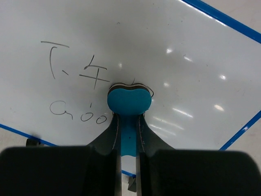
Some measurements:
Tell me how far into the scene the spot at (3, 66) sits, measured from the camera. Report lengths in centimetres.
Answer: Approximately 17.6 cm.
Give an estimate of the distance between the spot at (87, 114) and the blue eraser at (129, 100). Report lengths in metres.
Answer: Best guess: 0.078 m.
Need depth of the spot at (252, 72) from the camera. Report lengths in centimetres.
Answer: Roughly 14.7 cm.
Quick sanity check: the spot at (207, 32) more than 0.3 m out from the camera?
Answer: nope
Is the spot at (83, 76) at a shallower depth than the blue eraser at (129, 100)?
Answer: nope
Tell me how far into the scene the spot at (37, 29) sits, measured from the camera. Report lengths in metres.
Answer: 0.154 m or so.
